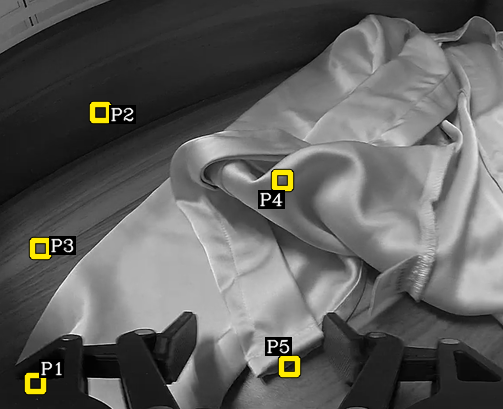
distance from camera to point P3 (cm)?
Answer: about 22.2 cm
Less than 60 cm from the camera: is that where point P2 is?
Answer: yep
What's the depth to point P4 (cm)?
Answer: about 16.7 cm
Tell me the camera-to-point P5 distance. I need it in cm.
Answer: about 15.1 cm
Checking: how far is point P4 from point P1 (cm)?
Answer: about 13.8 cm
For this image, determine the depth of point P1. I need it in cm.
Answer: about 5.9 cm
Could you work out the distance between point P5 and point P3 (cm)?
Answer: about 20.2 cm
